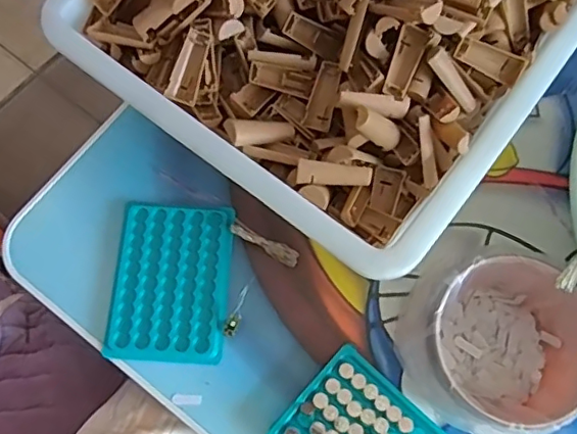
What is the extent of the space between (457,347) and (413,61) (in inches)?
8.52

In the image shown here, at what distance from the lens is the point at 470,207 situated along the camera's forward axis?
52.5 cm

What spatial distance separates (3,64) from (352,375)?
101.6 cm

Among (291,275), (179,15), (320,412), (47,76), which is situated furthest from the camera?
(47,76)

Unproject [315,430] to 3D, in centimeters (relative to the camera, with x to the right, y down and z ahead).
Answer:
(2.0, 15.9, 44.3)

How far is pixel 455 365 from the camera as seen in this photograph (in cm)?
44.9

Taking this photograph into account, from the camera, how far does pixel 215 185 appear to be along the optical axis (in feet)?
1.715

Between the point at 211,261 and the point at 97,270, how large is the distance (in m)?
0.096

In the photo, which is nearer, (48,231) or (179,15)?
(179,15)

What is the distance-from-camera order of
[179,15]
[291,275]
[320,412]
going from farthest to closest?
[291,275] → [320,412] → [179,15]

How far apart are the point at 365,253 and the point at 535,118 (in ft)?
0.824

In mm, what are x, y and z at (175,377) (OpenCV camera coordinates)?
(-89, 126, 468)

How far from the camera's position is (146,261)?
1.612ft

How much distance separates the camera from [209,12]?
16.02 inches

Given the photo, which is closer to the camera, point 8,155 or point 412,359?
point 412,359

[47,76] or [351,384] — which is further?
[47,76]

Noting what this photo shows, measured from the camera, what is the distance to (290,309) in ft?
1.596

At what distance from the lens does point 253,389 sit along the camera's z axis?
0.471 meters

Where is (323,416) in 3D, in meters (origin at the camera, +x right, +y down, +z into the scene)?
(0.026, 0.149, 0.445)

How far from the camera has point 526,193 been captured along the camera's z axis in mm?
519

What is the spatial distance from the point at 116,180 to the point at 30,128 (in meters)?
0.717

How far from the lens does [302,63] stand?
1.410ft

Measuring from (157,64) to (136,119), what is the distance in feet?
0.377
